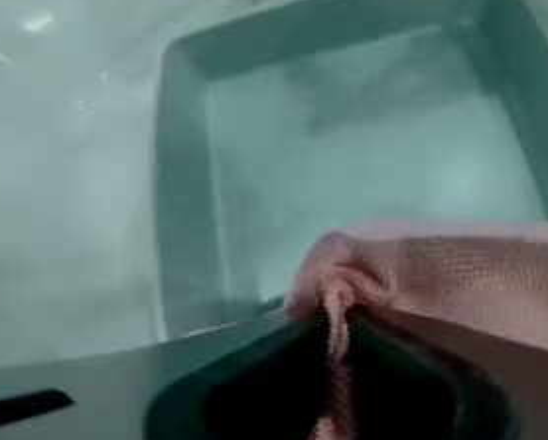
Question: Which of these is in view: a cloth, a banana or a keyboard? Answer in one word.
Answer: Cloth

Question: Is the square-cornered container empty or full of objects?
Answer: It looks empty, with no objects inside.

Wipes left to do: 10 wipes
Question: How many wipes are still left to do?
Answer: There are 10 wipes left to do.

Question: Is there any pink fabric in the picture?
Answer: Yes, there is.

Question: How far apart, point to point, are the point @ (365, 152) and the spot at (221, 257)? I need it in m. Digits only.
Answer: 0.078

